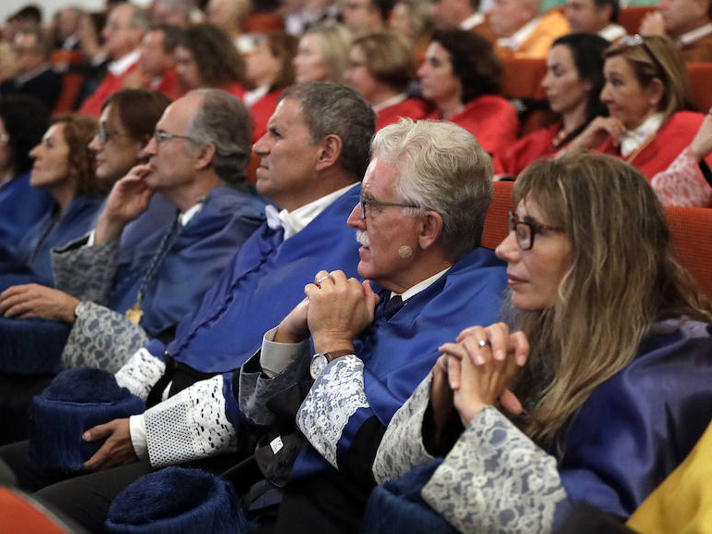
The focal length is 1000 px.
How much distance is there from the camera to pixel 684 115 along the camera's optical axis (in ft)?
9.92

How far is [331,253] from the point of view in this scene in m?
2.25

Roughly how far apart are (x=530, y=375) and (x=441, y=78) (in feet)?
8.52

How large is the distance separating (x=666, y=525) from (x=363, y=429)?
1.72 ft

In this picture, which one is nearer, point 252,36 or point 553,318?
point 553,318

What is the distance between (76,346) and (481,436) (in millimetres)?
1509

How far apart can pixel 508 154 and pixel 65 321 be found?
5.77ft

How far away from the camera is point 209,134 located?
284 cm

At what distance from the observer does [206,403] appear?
2.11 m

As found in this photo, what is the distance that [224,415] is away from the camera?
2.08 metres

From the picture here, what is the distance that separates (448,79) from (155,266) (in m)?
1.67

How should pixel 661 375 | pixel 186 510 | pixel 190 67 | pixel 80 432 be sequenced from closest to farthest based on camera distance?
1. pixel 661 375
2. pixel 186 510
3. pixel 80 432
4. pixel 190 67

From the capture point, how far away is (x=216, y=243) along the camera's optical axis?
8.91 ft

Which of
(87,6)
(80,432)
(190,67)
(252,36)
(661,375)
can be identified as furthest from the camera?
(87,6)

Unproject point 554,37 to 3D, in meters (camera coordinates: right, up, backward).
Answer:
(1.00, 1.16, -5.03)

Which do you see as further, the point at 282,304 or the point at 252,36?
the point at 252,36

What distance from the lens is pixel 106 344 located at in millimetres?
2571

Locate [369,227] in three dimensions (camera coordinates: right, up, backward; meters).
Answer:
(0.03, 0.08, -1.91)

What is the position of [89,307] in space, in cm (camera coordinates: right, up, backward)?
(-70, -11, -262)

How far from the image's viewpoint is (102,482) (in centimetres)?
206

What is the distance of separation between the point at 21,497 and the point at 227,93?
188cm

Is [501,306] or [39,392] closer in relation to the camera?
[501,306]

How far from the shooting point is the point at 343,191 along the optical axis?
2.41m
